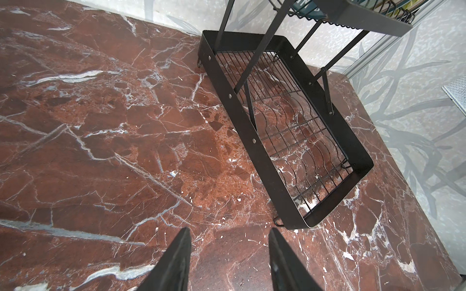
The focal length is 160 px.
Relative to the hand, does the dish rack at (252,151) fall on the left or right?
right
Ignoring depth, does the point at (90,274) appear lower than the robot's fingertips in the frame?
yes
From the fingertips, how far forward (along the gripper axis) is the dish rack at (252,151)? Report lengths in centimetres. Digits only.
20.3
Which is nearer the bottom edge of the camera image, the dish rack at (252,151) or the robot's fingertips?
the robot's fingertips
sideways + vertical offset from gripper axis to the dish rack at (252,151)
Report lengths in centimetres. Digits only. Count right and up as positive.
3.8, -5.9
